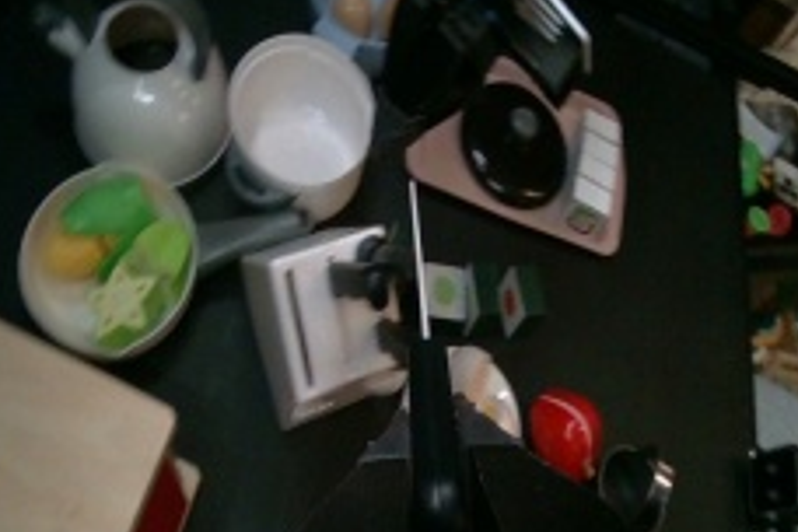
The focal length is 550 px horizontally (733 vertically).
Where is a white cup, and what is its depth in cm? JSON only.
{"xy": [295, 117], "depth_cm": 47.6}
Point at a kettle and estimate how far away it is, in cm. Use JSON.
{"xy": [141, 75], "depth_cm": 39.5}
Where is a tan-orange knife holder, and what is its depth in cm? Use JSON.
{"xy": [64, 512], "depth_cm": 25.7}
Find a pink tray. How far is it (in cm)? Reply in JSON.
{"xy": [610, 232], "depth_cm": 51.5}
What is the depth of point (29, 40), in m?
0.45
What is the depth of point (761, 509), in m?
0.46
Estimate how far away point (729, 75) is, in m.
0.63
